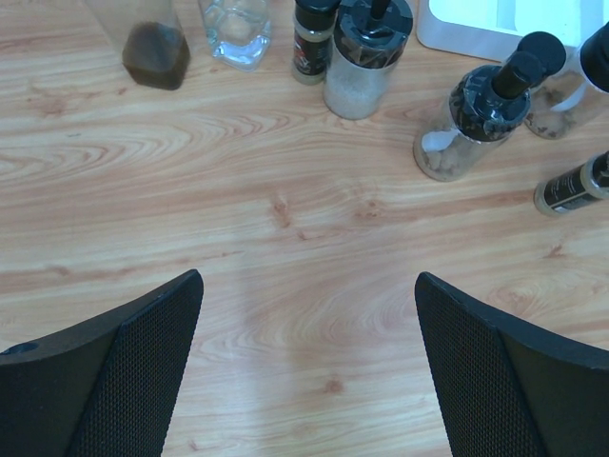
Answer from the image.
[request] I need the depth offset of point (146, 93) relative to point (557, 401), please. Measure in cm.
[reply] 32.0 cm
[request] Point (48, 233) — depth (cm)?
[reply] 34.7 cm
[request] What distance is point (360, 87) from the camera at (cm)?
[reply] 33.9 cm
